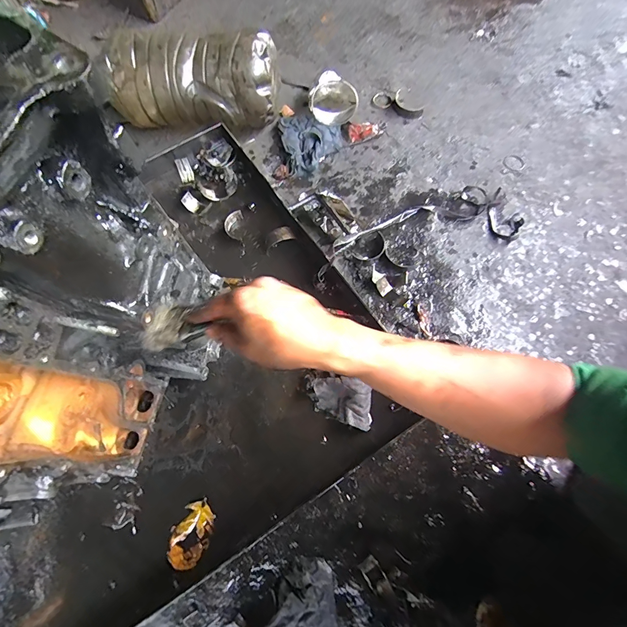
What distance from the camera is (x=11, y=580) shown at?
52.0cm

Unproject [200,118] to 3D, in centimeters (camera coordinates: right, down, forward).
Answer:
(-23.2, -40.1, 72.8)

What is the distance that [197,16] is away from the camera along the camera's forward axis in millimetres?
943

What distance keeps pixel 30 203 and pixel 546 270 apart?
2.434 ft

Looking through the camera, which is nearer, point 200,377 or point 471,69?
point 200,377

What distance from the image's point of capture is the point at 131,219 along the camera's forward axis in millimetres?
341

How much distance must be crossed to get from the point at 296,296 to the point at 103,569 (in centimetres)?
52.6

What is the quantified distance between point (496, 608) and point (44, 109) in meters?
0.71

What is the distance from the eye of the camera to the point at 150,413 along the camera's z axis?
57.2 centimetres

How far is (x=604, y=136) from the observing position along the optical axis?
2.470 feet

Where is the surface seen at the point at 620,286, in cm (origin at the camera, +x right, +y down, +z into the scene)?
(54.5, -4.8, 63.0)

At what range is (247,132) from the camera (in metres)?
0.79

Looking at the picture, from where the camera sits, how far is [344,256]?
67.6 cm

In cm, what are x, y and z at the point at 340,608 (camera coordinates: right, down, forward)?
(3.7, 41.0, 49.4)

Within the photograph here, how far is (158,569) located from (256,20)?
1.19 m

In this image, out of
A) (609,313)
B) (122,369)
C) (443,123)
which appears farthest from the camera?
(443,123)

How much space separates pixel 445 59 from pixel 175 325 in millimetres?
908

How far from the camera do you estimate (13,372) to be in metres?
0.32

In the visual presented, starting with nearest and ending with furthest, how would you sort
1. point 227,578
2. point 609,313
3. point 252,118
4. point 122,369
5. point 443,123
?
1. point 122,369
2. point 227,578
3. point 609,313
4. point 252,118
5. point 443,123

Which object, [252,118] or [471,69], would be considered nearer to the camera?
[252,118]

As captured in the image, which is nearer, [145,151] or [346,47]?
[145,151]

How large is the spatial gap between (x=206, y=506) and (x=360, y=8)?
1.21 metres

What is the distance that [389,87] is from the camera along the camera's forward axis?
82.5 centimetres
